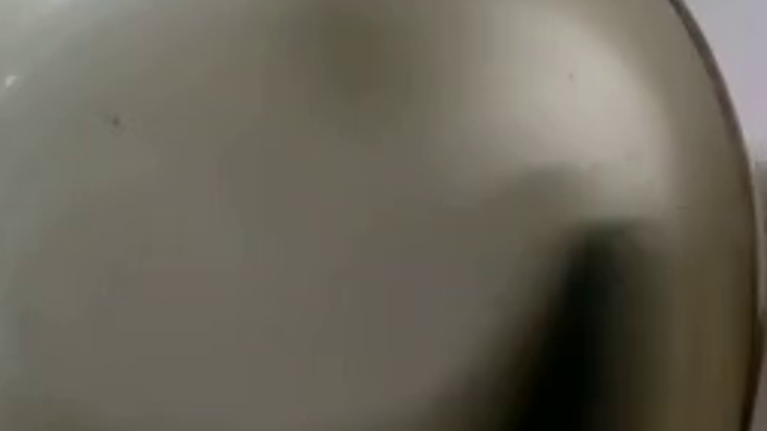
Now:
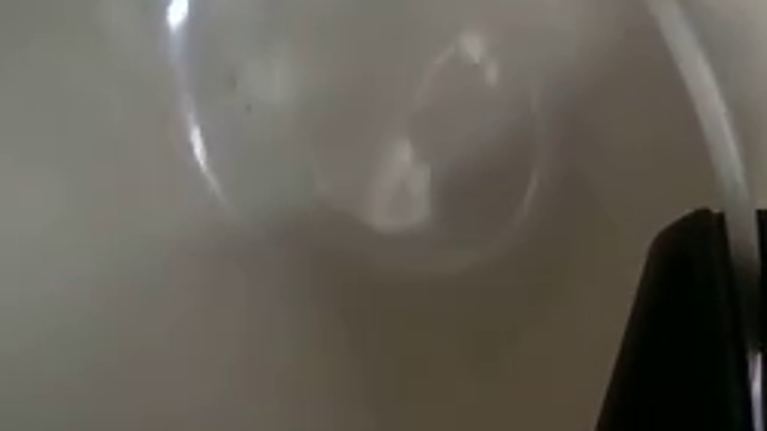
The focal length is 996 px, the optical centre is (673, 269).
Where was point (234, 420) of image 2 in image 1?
out of view
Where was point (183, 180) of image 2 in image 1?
out of view
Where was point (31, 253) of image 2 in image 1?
out of view
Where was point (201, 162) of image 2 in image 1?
out of view
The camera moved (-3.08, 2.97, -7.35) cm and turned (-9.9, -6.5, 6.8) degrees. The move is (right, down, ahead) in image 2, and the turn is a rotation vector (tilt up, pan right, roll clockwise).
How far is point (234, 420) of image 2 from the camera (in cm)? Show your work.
Same point in image 1: out of view, so can't triangulate
Estimated depth ≈ 19.6 cm
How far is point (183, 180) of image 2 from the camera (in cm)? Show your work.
Same point in image 1: out of view, so can't triangulate
Estimated depth ≈ 20.0 cm
